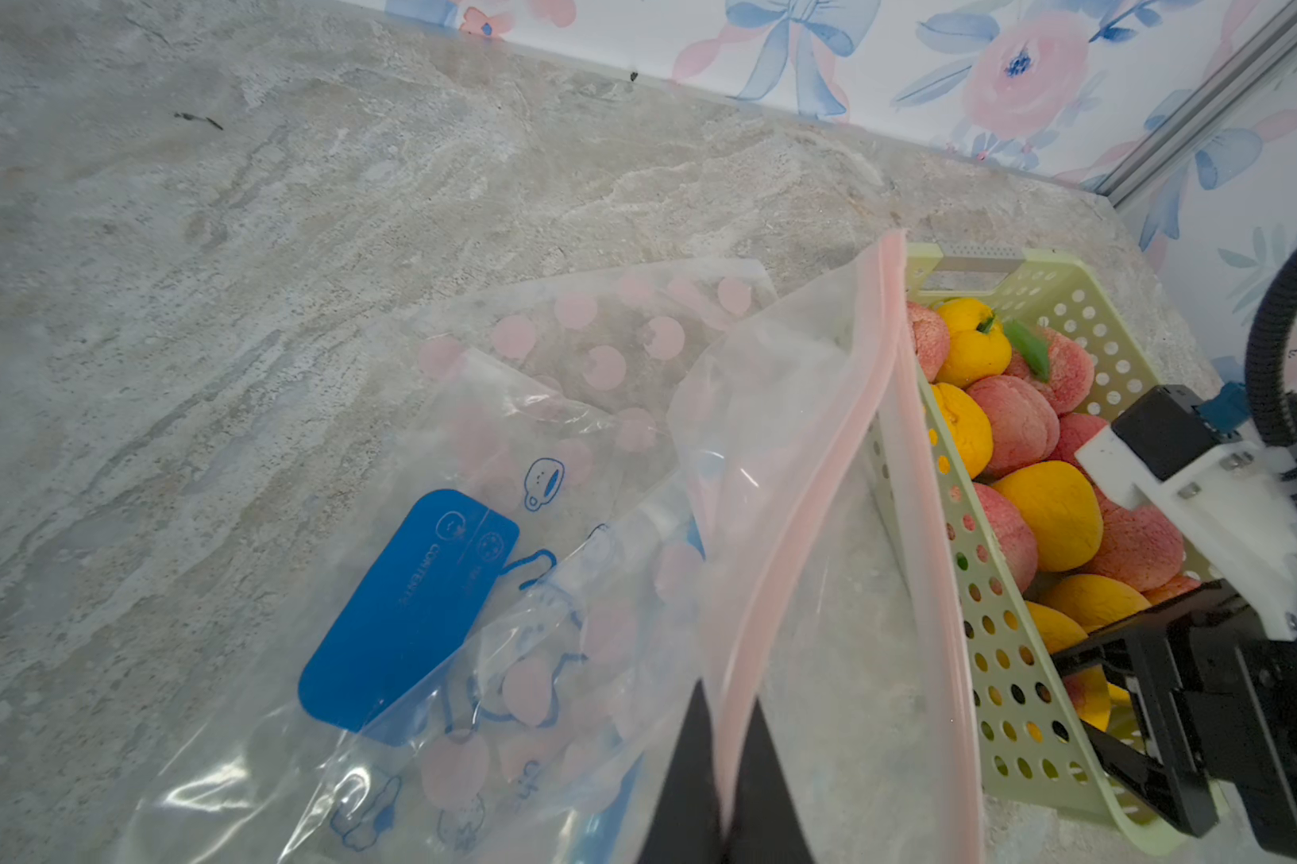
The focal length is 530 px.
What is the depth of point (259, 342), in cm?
26.2
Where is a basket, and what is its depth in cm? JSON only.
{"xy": [1041, 766], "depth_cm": 24.3}
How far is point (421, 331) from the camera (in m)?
0.291
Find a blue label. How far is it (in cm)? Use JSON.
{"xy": [411, 611], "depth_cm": 22.6}
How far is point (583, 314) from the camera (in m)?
0.330
